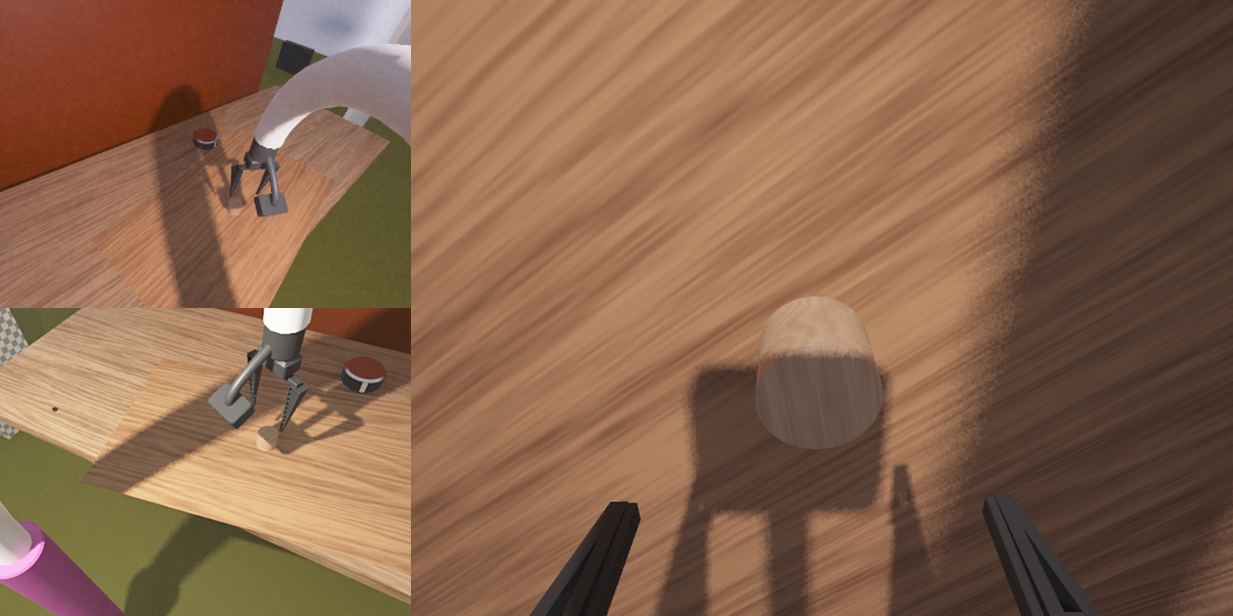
the cylinder at (816,374) depth estimate:
143mm
measured distance the cylinder at (816,374) to the spot at pixel (964,345):
62mm
depth excess of the spot at pixel (1050,414) over the spot at pixel (1150,5):
62mm
the spot at pixel (1119,256) depth value:
166mm
Euclidean distance the spot at pixel (847,255) to the spot at pixel (1119,256):
89mm
sensor-to-spot at pixel (1016,166) distance:
150mm
viewer distance to the spot at pixel (476,371):
169mm
the spot at pixel (964,345) distance from viewpoint:
178mm
